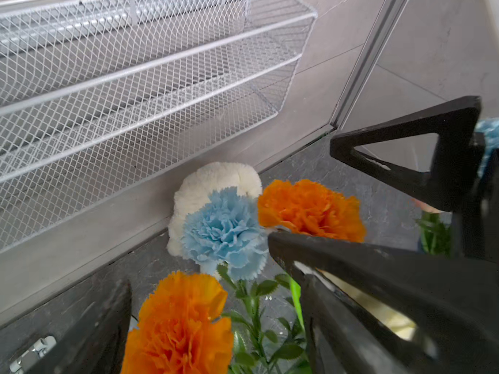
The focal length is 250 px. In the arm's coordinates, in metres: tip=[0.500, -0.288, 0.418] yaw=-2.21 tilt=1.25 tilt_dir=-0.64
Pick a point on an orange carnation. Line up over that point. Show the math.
Orange carnation: pixel (180, 345)
Spot straight below the gripper: (214, 322)
Gap right in the picture ~ -0.016 m
Gap up in the picture ~ -0.010 m
Picture right, in the arm's axes = (cos(yaw), sin(yaw)) = (cos(-2.21), sin(-2.21)) = (-0.597, -0.803)
Picture up, in the arm's axes = (-sin(yaw), cos(yaw)) = (0.803, -0.597)
Move = gap right * picture right + gap up * picture up = -0.016 * (-0.597, -0.803) + (-0.010) * (0.803, -0.597) = (0.002, 0.019) m
Goal = tip + move = (0.500, -0.288) + (0.002, 0.019) = (0.502, -0.269) m
Distance to move = sqrt(0.002**2 + 0.019**2) = 0.019 m
Lined up to begin with (within 0.02 m)? 0.019 < 0.02, so yes
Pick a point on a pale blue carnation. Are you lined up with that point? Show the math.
Pale blue carnation: pixel (224, 232)
Spot straight below the gripper: (214, 322)
Gap right in the picture ~ 0.007 m
Gap up in the picture ~ 0.048 m
Picture right, in the arm's axes = (cos(yaw), sin(yaw)) = (cos(-2.21), sin(-2.21)) = (-0.597, -0.803)
Picture up, in the arm's axes = (-sin(yaw), cos(yaw)) = (0.803, -0.597)
Move = gap right * picture right + gap up * picture up = 0.007 * (-0.597, -0.803) + 0.048 * (0.803, -0.597) = (0.034, -0.034) m
Goal = tip + move = (0.500, -0.288) + (0.034, -0.034) = (0.534, -0.322) m
Distance to move = sqrt(0.034**2 + (-0.034)**2) = 0.048 m
Lined up (within 0.02 m)? 0.048 >= 0.02, so no
